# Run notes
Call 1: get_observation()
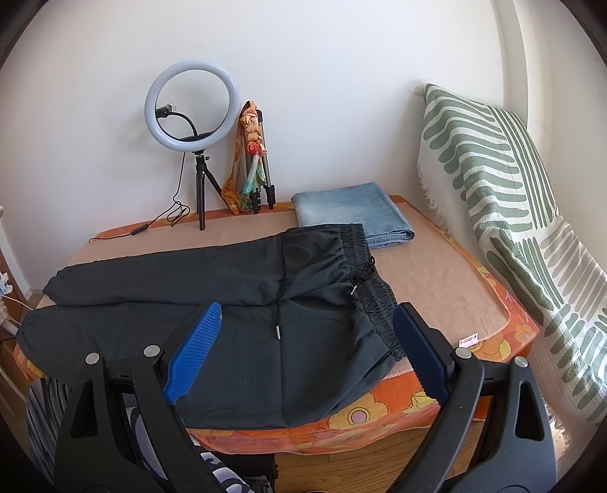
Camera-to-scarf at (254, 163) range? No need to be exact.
Approximately 579 mm.
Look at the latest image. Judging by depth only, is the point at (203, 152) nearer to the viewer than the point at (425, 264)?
No.
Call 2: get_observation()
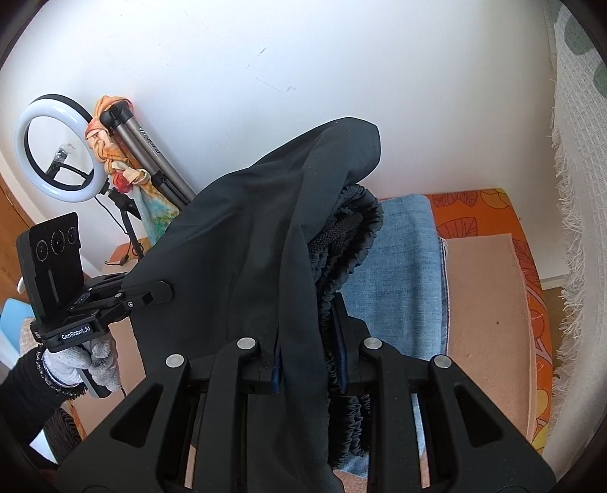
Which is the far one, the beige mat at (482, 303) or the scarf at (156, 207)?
The scarf.
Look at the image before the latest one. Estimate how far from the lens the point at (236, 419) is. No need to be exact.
Approximately 199 mm.
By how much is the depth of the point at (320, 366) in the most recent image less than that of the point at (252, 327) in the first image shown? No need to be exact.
247 mm.
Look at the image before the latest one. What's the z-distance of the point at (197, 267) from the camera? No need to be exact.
Approximately 452 mm.
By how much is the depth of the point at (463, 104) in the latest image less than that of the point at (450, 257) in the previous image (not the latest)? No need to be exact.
279 mm.
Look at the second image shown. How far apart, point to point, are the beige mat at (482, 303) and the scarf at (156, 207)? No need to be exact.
Approximately 427 mm.
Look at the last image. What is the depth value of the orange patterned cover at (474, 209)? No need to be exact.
Approximately 251 mm.
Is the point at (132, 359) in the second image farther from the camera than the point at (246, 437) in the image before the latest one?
Yes.
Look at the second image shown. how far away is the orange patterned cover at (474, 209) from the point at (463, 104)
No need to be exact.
Approximately 138 mm.
